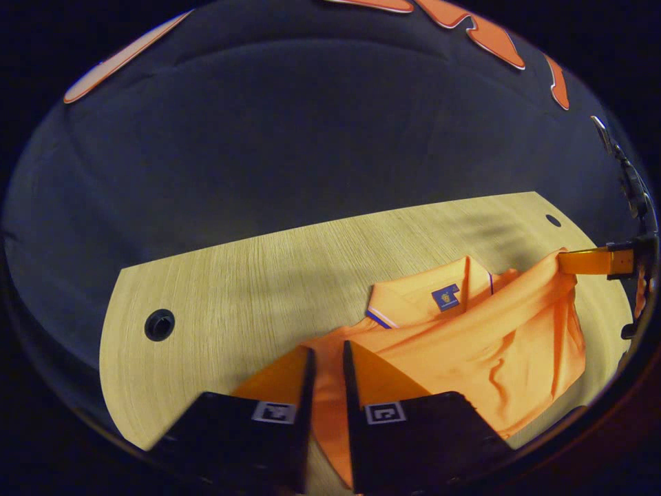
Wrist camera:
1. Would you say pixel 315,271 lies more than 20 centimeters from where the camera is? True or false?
True.
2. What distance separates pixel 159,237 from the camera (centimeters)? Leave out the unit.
27.2
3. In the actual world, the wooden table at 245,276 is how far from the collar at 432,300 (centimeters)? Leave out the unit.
23.8
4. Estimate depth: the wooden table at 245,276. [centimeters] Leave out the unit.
27.9
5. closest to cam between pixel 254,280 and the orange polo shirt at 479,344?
orange polo shirt at 479,344
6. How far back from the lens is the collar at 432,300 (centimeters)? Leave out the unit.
22.7
